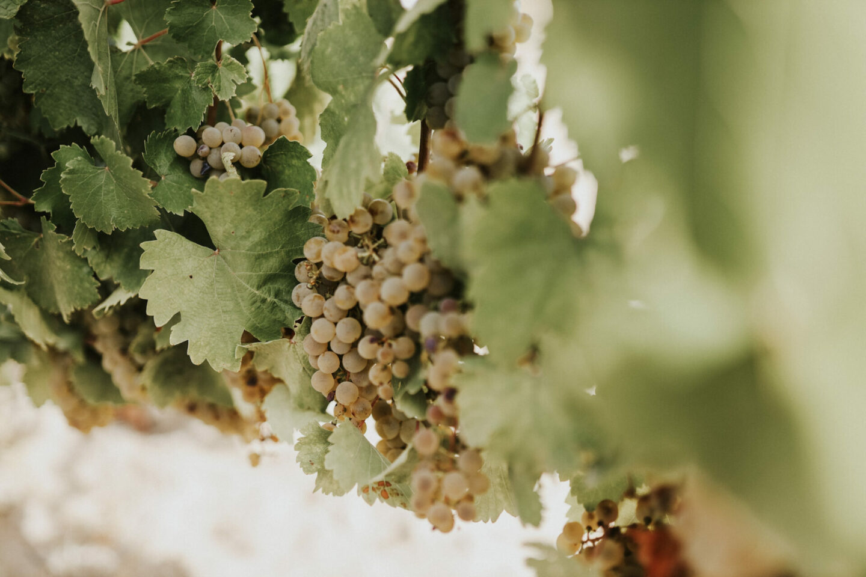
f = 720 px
lens-to-thin twig seen at x=263, y=68 distance ... 0.483 m.
the hanging grape cluster seen at x=237, y=140 range from camera ... 0.407 m.
estimated width of the green leaf seen at x=230, y=270 ... 0.096 m.
the grape bunch seen at x=391, y=344 longest dimension ... 0.145 m.
